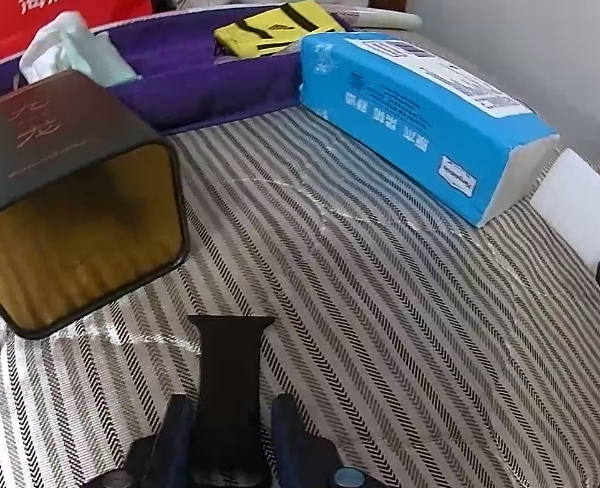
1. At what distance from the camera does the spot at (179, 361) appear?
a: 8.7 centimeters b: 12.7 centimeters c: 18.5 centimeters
b
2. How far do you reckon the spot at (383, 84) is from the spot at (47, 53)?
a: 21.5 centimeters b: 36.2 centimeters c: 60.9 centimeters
a
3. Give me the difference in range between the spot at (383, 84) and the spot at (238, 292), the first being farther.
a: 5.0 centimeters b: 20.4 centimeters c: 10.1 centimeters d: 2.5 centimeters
a
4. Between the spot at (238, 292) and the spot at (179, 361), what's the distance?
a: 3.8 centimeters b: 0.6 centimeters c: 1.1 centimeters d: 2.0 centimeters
a
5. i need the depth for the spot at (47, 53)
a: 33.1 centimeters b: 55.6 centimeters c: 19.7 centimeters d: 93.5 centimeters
c
